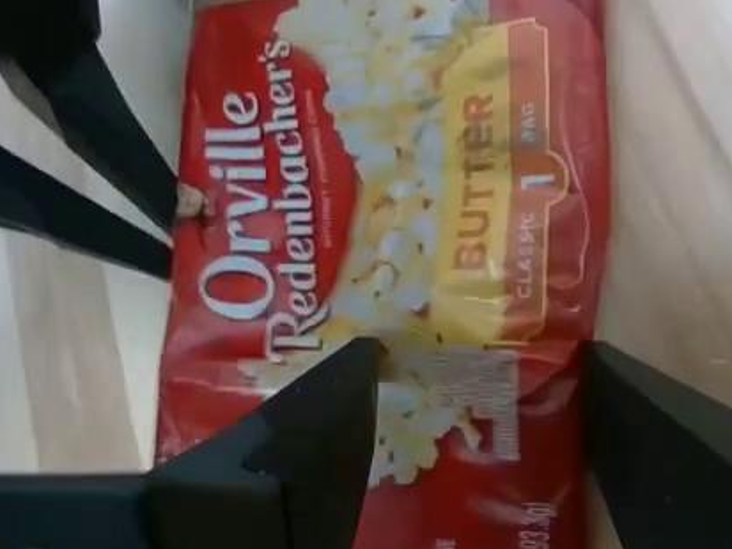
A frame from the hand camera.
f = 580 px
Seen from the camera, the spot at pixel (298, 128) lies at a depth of 5 in.
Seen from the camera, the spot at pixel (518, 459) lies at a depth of 4 in.
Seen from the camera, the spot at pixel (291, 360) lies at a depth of 4 in.
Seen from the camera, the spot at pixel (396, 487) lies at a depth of 4 in.
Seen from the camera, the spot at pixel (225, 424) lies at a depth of 5 in.
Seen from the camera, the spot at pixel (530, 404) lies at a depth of 4 in.
